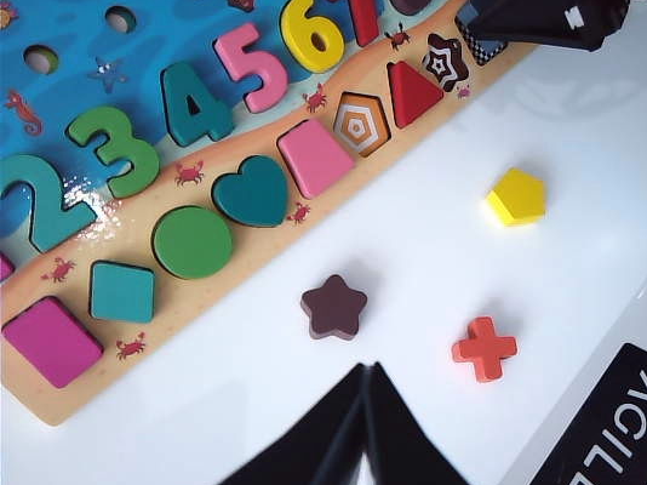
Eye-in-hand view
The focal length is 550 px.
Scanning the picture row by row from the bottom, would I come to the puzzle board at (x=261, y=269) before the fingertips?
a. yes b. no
b.

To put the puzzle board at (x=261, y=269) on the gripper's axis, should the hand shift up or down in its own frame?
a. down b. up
a.

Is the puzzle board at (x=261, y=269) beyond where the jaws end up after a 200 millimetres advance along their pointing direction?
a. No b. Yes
a.

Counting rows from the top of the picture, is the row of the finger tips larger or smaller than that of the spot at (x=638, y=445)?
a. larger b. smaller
b.

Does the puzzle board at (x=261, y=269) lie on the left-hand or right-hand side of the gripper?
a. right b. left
b.

